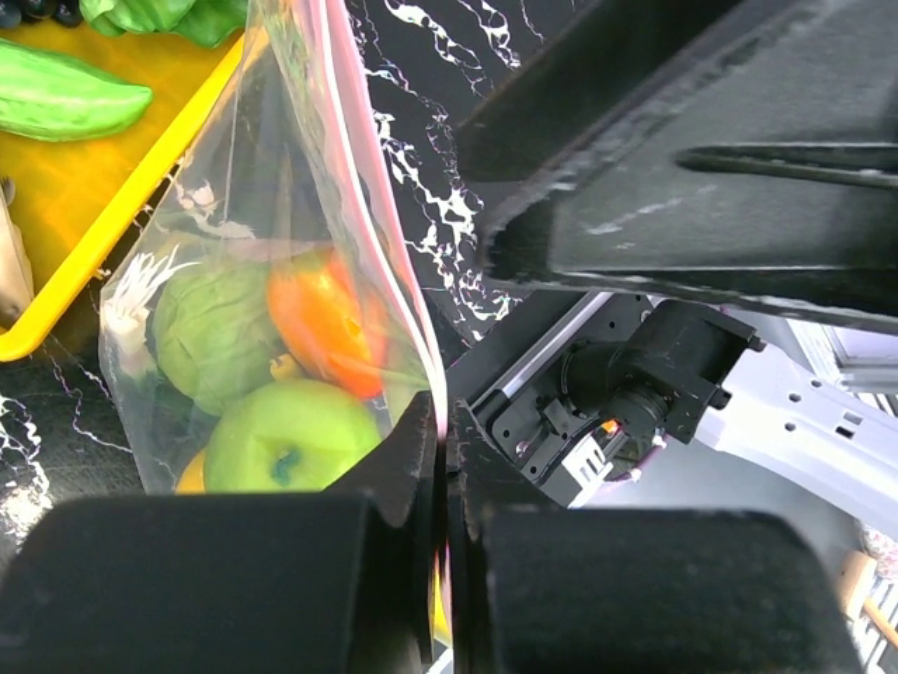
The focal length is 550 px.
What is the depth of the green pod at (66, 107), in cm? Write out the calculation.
Actual span ~ 4.4 cm
Edges: (59, 141), (78, 61)
Span in pixels = sqrt((78 - 59)**2 + (141 - 61)**2) = 82 px
Depth = focal length * actual span / span in pixels = 550 * 4.4 / 82 = 29.5 cm
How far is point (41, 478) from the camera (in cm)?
31.4
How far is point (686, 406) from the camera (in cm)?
33.6
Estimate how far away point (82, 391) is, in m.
0.32
